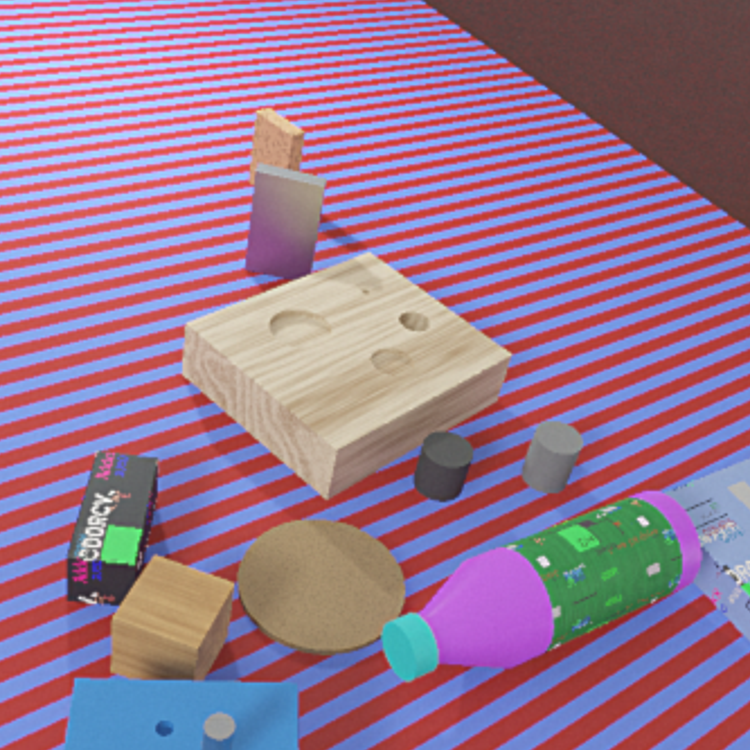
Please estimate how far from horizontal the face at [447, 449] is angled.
0°

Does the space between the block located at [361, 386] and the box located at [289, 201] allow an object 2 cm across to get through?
yes

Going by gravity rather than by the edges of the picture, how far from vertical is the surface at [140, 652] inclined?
0°

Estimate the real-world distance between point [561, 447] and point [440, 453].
8 cm

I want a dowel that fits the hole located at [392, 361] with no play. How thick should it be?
3 cm

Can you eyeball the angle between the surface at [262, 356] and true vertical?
90°

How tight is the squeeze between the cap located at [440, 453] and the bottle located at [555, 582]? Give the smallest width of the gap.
7 cm

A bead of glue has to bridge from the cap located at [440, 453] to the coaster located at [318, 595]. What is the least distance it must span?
5 cm

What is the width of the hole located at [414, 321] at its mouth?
2 cm

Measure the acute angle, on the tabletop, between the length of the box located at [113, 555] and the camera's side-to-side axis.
90°

